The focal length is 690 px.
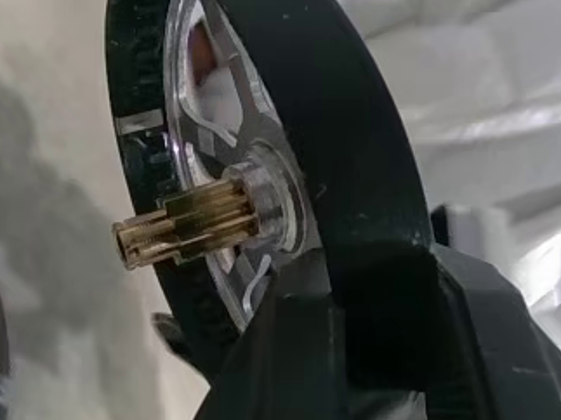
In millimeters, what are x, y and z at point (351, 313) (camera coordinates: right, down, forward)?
(9, 13, 86)

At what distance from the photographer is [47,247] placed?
0.29 m

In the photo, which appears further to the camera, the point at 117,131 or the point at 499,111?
the point at 499,111

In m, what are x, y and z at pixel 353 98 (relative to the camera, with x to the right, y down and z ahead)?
(0.010, -0.016, 0.094)

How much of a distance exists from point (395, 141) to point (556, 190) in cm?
69.6

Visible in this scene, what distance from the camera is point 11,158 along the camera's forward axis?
28.2cm

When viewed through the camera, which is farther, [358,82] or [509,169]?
[509,169]

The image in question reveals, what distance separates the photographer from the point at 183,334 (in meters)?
0.24

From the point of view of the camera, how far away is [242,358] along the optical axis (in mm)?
74

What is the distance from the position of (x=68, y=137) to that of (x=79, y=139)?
0.48 inches

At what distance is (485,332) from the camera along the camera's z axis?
70 mm

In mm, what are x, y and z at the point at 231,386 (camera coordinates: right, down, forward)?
(-5, 18, 71)

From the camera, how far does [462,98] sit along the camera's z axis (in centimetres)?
75.8

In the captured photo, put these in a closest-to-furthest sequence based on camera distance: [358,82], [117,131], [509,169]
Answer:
[358,82]
[117,131]
[509,169]

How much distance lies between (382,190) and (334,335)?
25mm

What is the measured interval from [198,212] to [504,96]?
675 mm

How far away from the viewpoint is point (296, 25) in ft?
0.32

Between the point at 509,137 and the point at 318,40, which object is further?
the point at 509,137

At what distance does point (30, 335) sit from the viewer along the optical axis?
0.26m

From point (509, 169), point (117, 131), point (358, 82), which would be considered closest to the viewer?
point (358, 82)

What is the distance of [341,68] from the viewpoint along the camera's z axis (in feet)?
0.32

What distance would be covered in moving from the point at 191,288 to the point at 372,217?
0.490 ft
